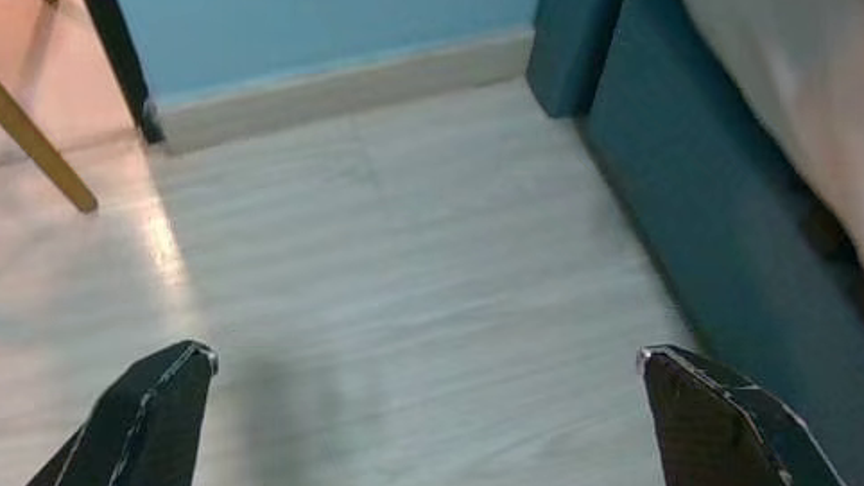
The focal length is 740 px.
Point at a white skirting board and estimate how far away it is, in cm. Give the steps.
Location: (241, 113)
Edge pixels: (163, 131), (532, 49)
Apparent size = √((532 - 163)² + (131 - 49)²) = 378 px
Actual size ≈ 42.1 cm
Depth = focal length × actual size / apparent size = 740 × 42.1 / 378 = 82.4 cm
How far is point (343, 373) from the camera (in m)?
0.690
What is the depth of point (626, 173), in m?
0.741
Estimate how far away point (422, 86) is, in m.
0.845
